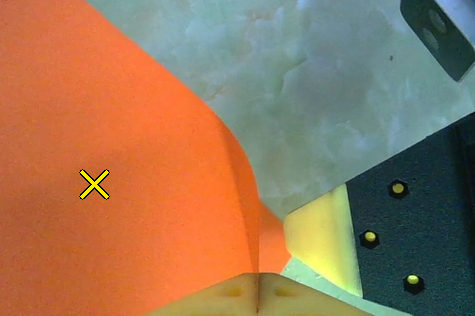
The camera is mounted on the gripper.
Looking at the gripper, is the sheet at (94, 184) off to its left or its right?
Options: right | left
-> left
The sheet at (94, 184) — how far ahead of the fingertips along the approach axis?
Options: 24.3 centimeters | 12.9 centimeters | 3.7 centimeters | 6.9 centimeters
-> 3.7 centimeters
